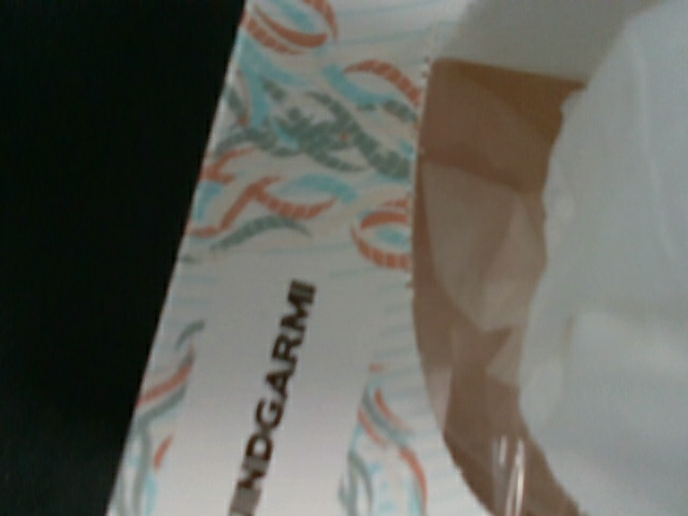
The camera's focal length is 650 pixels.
**Taking the spot at pixel (401,440) as the closer one, how much farther is the spot at pixel (31,123)?**
9.8 cm

**Taking the spot at pixel (338,405) as the closer one, how much farther is the spot at pixel (32,87)?**
9.7 cm

**depth from camera for the spot at pixel (549,488)**
8.8 cm

